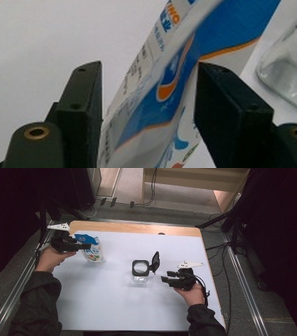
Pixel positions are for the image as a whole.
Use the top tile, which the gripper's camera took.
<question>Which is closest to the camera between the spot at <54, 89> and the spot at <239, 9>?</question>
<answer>The spot at <239, 9> is closer to the camera.</answer>
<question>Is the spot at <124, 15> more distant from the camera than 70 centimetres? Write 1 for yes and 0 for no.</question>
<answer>0</answer>
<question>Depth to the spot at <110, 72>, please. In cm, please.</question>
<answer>About 26.3 centimetres.</answer>
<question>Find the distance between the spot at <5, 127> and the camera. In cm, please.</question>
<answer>About 20.4 centimetres from the camera.</answer>
